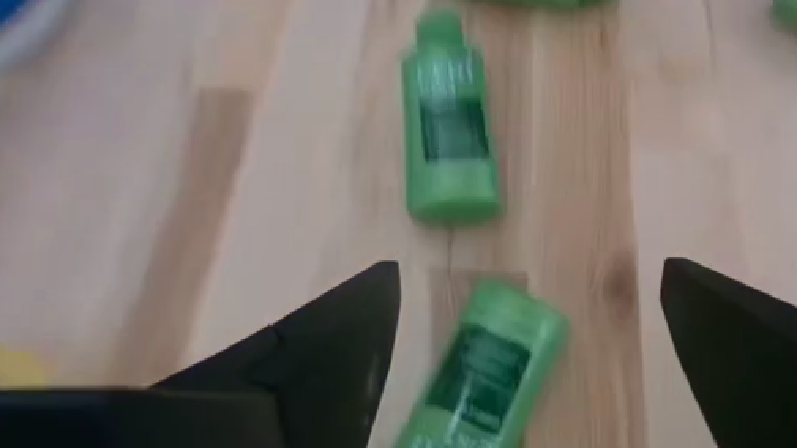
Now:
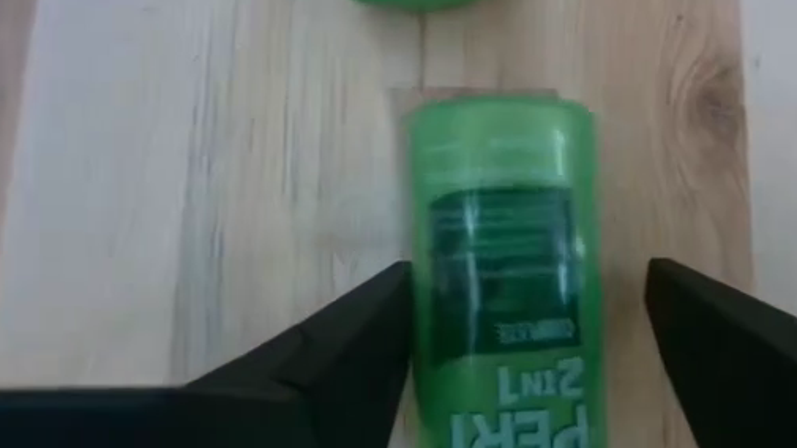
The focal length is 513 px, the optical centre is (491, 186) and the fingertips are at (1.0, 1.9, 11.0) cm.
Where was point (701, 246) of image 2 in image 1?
[612, 378]
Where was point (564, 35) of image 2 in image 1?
[532, 241]
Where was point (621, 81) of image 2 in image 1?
[564, 269]
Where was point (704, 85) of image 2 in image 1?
[614, 274]
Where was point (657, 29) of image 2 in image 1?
[587, 241]
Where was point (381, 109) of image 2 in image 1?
[424, 280]
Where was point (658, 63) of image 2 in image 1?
[587, 261]
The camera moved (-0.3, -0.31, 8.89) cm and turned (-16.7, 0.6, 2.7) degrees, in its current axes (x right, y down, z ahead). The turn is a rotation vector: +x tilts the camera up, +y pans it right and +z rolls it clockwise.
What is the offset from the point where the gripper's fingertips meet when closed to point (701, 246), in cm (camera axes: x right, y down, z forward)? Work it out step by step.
Match in image 1: (612, 378)
Lens distortion: small
With the camera's turn undone = (612, 378) rotated by (16.7, -0.6, -2.7) degrees = (604, 215)
Disparity in x = 604 − 701 = -97 px
Pixels from centre = 604 − 491 = 113 px
Depth = (focal length × move right − pixels from centre × move ahead) ÷ disparity = (513 × (-0.3) − 113 × 8.89) ÷ (-97) = (-153.9 − 1004.57) ÷ (-97) = -1158.47 ÷ (-97) = 11.9 cm
Right of the camera = (x − centre x) × depth ÷ focal length = (701 − 491) × 11.9 ÷ 513 = 4.9 cm
Down from the camera = (y − centre y) × depth ÷ focal length = (246 − 186) × 11.9 ÷ 513 = 1.4 cm
Offset = (right, down, depth) − fingertips = (4.9, 1.4, 11.9) − (1.0, 1.9, 11.0) = (3.9, -0.5, 0.9) cm
If I closed now, would that point be between the fingertips? maybe
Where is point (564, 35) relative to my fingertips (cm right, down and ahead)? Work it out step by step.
Match in image 1: (532, 241)
Lens distortion: small
With the camera's turn undone = (532, 241) rotated by (16.7, -0.6, -2.7) degrees = (526, 88)
Disparity in y = 88 − 35 = 53 px
Pixels from centre = 88 − 186 = -98 px
Depth = (focal length × move down − pixels from centre × move ahead) ÷ disparity = (513 × (-0.31) − (-98) × 8.89) ÷ 53 = (-159.03 − (-871.22)) ÷ 53 = 712.19 ÷ 53 = 13.4 cm
Right of the camera = (x − centre x) × depth ÷ focal length = (564 − 491) × 13.4 ÷ 513 = 1.9 cm
Down from the camera = (y − centre y) × depth ÷ focal length = (35 − 186) × 13.4 ÷ 513 = -3.9 cm
Offset = (right, down, depth) − fingertips = (1.9, -3.9, 13.4) − (1.0, 1.9, 11.0) = (0.9, -5.8, 2.4) cm
If I closed now, would that point be between the fingertips? no
